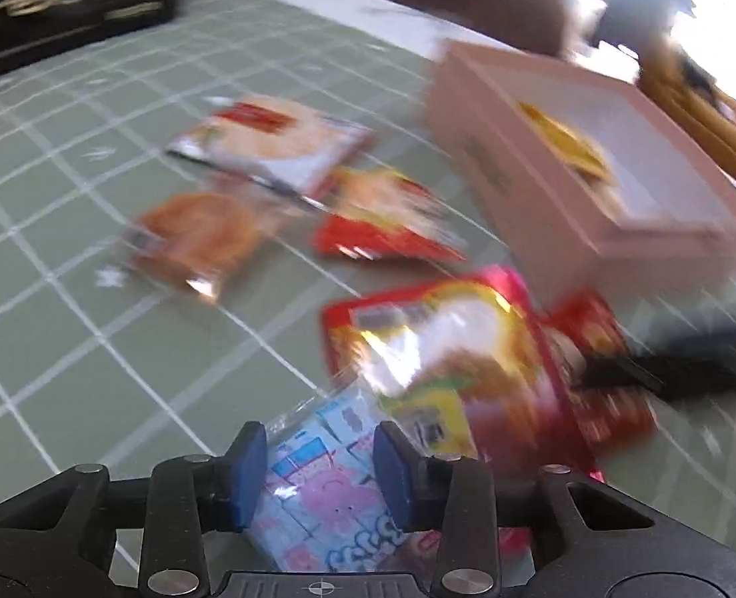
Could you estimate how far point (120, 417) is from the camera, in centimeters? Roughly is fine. 17 centimeters
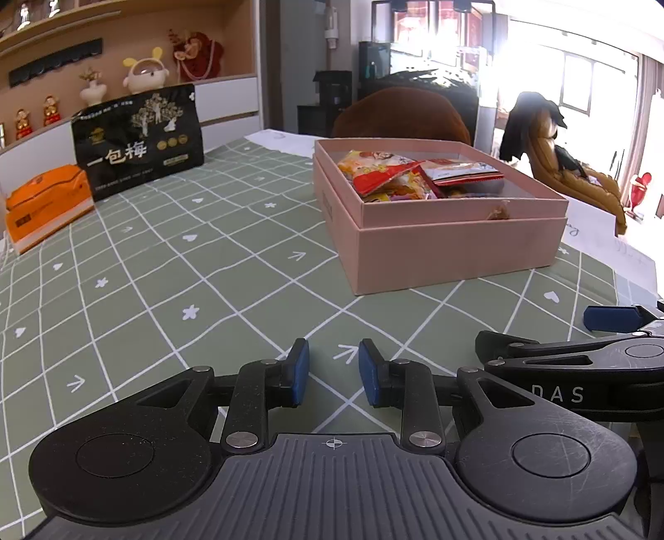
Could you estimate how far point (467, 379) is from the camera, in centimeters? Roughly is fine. 9 centimeters
